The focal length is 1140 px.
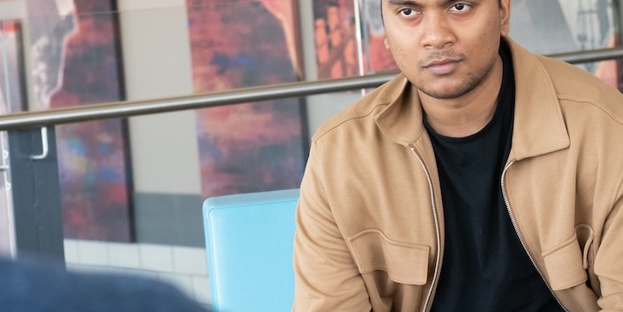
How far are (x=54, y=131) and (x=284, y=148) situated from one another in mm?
1026

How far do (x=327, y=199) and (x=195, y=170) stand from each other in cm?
210

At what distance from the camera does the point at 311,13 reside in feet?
11.7

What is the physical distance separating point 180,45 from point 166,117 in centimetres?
25

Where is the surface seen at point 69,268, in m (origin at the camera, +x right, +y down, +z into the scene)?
(-0.05, 0.02, 0.22)

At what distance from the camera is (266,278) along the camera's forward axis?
6.64 feet

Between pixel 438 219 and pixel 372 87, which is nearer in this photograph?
pixel 438 219

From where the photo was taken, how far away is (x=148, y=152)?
12.4 ft

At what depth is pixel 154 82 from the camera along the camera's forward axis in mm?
3426

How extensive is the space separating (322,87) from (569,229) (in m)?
1.60

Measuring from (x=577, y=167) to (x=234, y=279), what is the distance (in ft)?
2.14

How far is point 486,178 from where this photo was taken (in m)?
1.74

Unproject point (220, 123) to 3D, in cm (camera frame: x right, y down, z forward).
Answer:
(-29, -10, 365)

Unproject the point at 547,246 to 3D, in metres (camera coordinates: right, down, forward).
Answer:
(0.35, 0.13, 1.67)

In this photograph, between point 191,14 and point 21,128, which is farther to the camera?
point 191,14

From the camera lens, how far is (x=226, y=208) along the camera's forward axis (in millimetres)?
2033

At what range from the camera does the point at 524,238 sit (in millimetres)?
1696

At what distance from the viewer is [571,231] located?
167 centimetres

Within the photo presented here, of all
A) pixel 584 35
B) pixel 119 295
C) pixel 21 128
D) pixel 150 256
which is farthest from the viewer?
pixel 584 35

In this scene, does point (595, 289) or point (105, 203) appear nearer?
point (595, 289)

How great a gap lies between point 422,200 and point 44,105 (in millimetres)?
1591

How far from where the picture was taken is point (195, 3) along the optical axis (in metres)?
6.79

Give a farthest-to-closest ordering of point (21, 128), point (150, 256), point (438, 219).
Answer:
point (150, 256), point (21, 128), point (438, 219)
